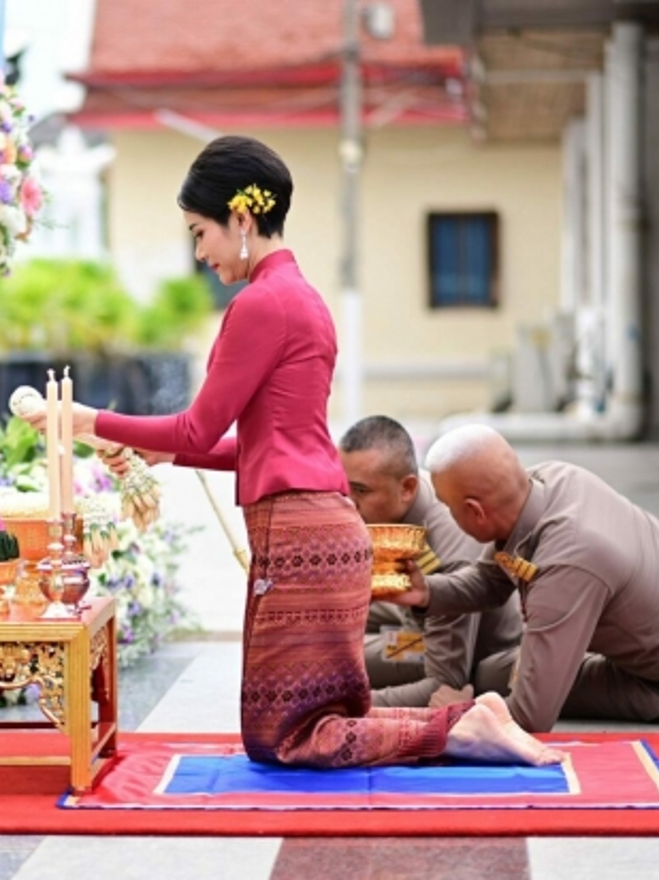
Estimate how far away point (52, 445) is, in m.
7.38
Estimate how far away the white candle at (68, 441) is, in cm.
747.1
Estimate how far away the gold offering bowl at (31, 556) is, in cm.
769.4
